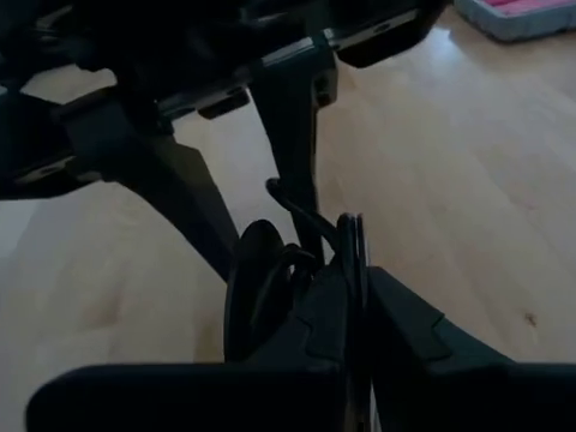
**Question:** What distance separates the point at <425, 178> from the camera? Give it in metres. Roughly is fine. Return JSON.
**Answer:** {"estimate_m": 0.23}

**Question:** What distance separates the point at <372, 141> from the camera? Give it in metres. Roughly is fine. Return JSON.
**Answer:** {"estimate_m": 0.27}

**Question:** What distance separates the point at <161, 120> from the camera? Give it in metres. Roughly is fine. Return JSON.
**Answer:** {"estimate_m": 0.15}

**Question:** What distance separates the point at <408, 144> from the camera? Give it in metres. Roughly is fine. Return JSON.
**Answer:** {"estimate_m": 0.26}

**Question:** What distance separates the point at <213, 241> from the camera? Give it in metres. Roughly is fine. Return JSON.
**Answer:** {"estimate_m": 0.15}

**Question:** What distance separates the point at <299, 207> from the camera? Give it in metres. Roughly is fine. Return JSON.
**Answer:** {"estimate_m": 0.14}

**Question:** What's the distance from my viewpoint to the point at <189, 340>? Give it in metres. Roughly is fine. Return JSON.
**Answer:** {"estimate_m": 0.18}

**Question:** From the point at <425, 178>, how far is the point at <161, 120>? Give it in metres. Roughly is fine. Return JSON.
**Answer:** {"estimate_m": 0.15}

